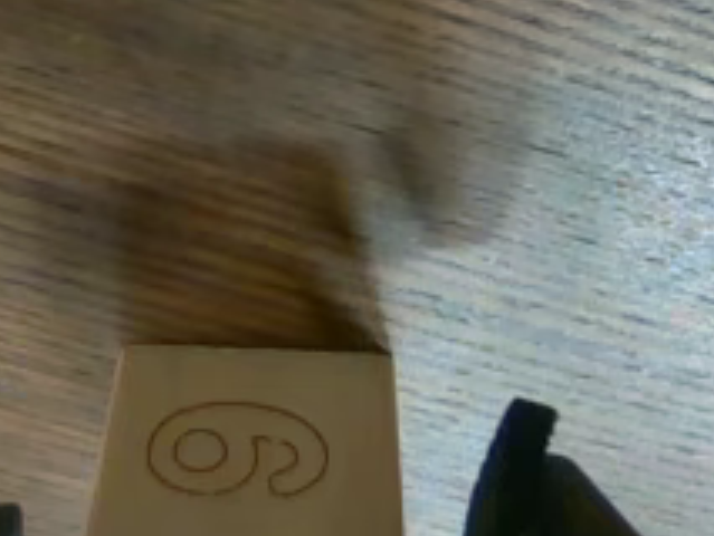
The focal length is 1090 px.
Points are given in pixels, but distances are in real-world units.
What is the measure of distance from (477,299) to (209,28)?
0.04 metres

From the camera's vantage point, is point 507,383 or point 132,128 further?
point 507,383

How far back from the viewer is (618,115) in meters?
0.10

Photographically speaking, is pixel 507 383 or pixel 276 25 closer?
pixel 276 25

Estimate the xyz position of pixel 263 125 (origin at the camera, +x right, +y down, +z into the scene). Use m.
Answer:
(-0.009, -0.013, 0.101)

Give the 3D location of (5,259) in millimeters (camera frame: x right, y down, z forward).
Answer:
(-37, -1, 112)

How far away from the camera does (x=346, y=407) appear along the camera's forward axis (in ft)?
0.37

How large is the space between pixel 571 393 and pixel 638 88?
0.04 meters

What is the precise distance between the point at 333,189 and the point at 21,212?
0.104 feet

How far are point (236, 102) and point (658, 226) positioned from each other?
0.04 metres

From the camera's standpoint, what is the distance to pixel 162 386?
0.11 metres

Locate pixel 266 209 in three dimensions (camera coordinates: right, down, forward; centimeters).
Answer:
(-0.9, -0.6, 10.8)

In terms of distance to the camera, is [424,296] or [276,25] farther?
[424,296]

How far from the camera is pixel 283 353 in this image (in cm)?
11.9

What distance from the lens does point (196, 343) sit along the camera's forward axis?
0.12m

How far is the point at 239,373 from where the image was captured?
11.6 cm

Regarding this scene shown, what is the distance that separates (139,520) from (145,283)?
0.03 m

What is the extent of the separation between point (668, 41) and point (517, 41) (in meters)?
0.01

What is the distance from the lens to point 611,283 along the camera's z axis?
116 millimetres

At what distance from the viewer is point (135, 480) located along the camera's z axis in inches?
4.09

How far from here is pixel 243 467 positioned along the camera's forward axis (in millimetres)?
106
